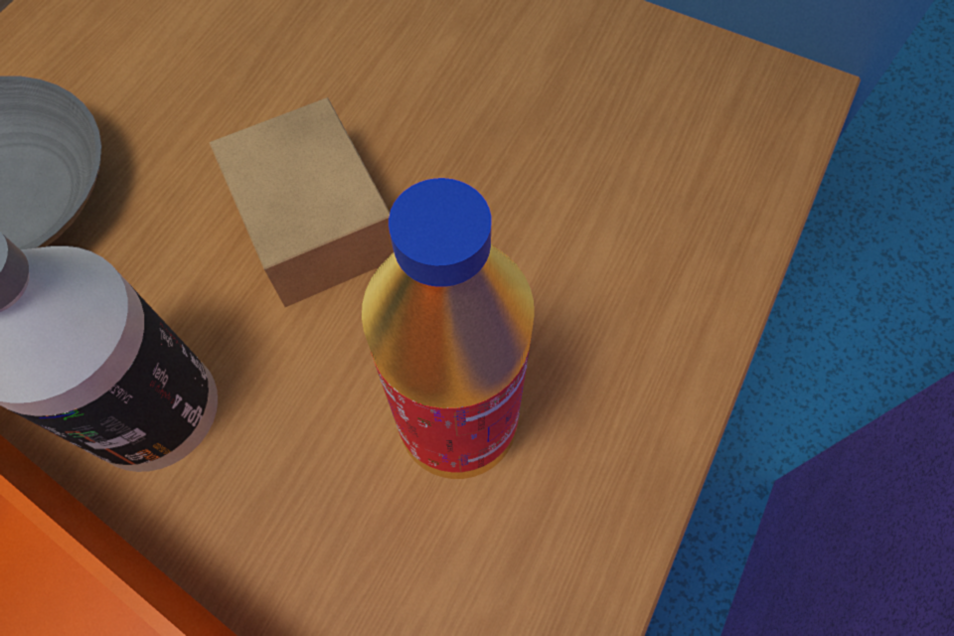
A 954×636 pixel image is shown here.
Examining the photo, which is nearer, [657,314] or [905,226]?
[657,314]

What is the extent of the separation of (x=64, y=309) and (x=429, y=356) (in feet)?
0.465

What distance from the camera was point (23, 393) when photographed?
0.277m

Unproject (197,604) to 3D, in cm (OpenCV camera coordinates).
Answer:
(-13.2, 13.5, 34.8)

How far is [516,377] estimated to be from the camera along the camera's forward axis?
0.917ft

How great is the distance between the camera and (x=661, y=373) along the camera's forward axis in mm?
403

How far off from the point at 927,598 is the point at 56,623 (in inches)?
24.27

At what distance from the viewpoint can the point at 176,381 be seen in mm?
343

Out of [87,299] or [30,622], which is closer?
[87,299]

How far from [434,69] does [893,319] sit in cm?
111.9

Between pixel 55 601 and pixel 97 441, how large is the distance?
8.9 centimetres

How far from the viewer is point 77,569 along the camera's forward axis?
35.8cm

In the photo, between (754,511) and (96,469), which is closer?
(96,469)

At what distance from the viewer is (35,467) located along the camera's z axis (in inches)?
14.73

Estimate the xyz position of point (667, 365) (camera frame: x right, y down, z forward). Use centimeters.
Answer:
(10.4, 2.6, 40.5)

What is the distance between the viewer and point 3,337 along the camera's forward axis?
26.5cm

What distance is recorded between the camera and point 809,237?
1369 millimetres

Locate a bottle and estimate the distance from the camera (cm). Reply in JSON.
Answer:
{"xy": [449, 330], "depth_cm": 23.8}
